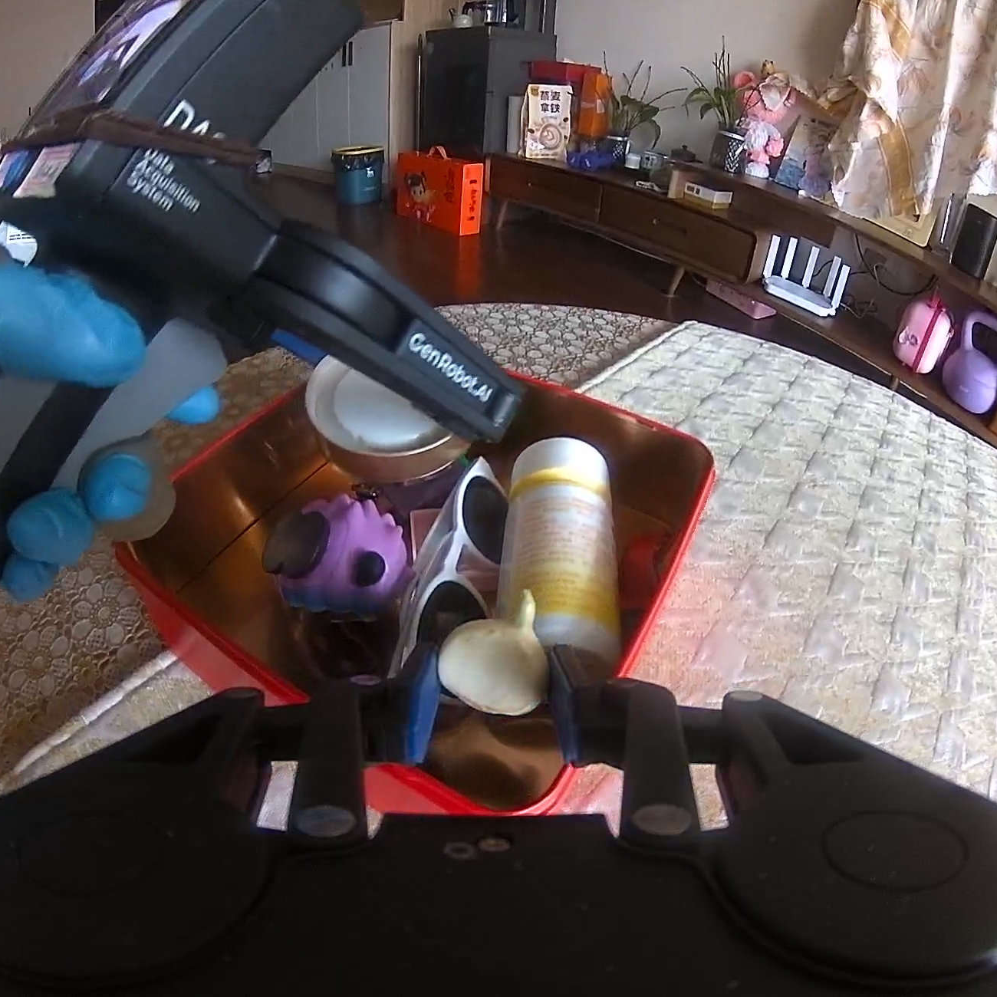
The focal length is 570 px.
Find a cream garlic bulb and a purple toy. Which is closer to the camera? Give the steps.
Cream garlic bulb: pixel (497, 668), depth ≈ 13.1 cm
Purple toy: pixel (343, 561), depth ≈ 19.1 cm
Depths: 13.1 < 19.1
Closer to the camera: cream garlic bulb
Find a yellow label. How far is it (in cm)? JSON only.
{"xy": [558, 537], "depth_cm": 20.6}
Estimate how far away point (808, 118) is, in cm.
126.4
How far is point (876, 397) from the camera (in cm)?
41.2
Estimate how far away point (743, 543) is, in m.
0.283
